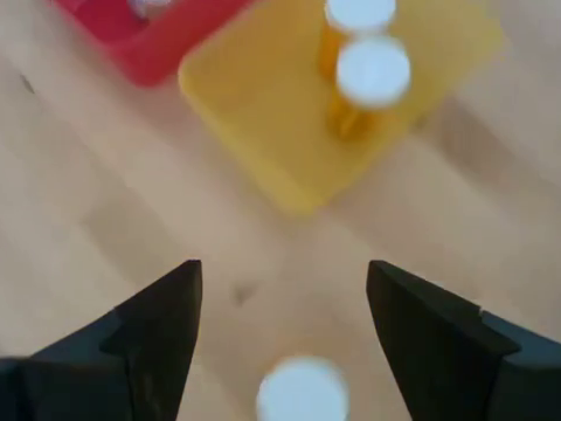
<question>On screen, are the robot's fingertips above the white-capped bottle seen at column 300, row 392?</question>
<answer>Yes.</answer>
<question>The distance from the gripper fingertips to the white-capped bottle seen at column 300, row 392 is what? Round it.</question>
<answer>My estimate: 4 inches.</answer>
